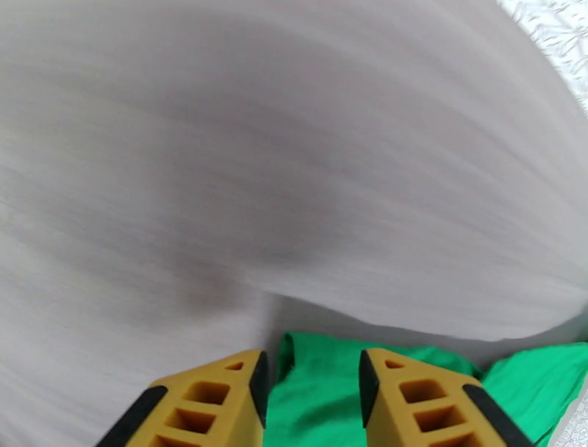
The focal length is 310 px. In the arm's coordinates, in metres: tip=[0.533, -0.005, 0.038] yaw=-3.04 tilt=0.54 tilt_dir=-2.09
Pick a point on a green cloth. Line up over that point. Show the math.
Green cloth: at (313, 410)
Where the gripper would land: (287, 339)
Error right in the image ≈ 0.012 m
Error up in the image ≈ -0.041 m
Image right, in the arm's axes = (cos(yaw), sin(yaw)) = (cos(-3.04), sin(-3.04)) = (-0.995, -0.101)
Image up, in the arm's axes = (-sin(yaw), cos(yaw)) = (0.101, -0.995)
Move = error right × image right + error up × image up = 0.012 × (-0.995, -0.101) + (-0.041) × (0.101, -0.995) = (-0.016, 0.040) m
Goal = tip + move = (0.533, -0.005) + (-0.016, 0.040) = (0.517, 0.035) m
Length of the move = √((-0.016)² + 0.040²) = 0.043 m
Lined up to begin with (within 0.02 m)? 0.043 ≥ 0.02, so no
